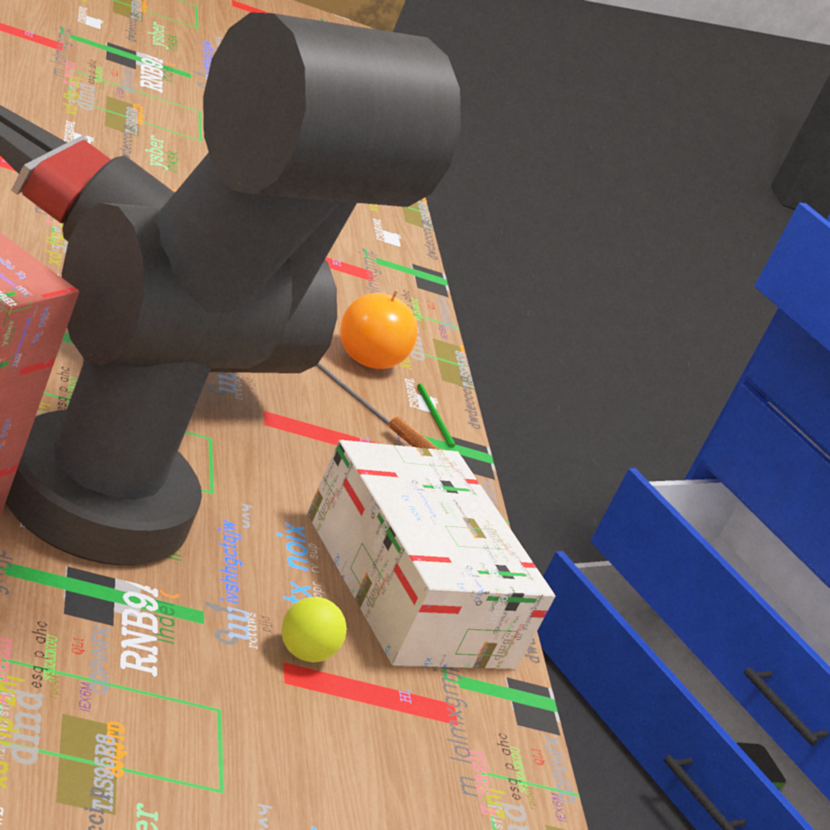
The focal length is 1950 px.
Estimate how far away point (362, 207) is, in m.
1.836
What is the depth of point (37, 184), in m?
1.370
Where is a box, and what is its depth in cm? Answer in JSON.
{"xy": [428, 557], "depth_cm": 123.5}
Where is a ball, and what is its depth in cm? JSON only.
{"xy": [314, 629], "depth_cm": 117.9}
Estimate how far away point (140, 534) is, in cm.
119.9
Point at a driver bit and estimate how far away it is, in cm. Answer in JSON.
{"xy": [436, 416], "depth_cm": 153.3}
